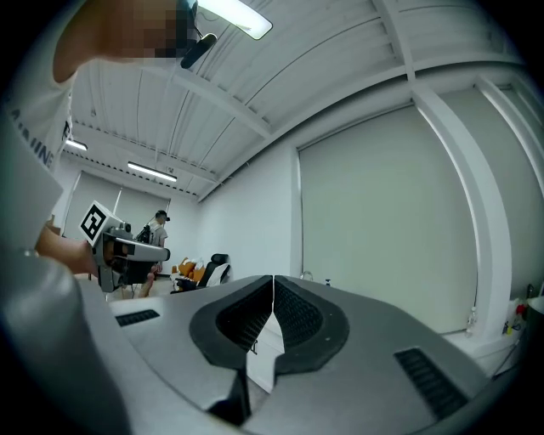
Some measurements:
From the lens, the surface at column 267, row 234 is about 1.46 metres away.
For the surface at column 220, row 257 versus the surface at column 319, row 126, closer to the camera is the surface at column 319, row 126.
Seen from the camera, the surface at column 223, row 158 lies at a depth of 2.34 metres.
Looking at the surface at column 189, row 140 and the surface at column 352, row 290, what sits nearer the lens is the surface at column 352, row 290.
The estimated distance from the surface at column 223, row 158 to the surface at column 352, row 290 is 2.81 metres.
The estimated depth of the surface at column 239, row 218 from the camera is 2.01 metres.
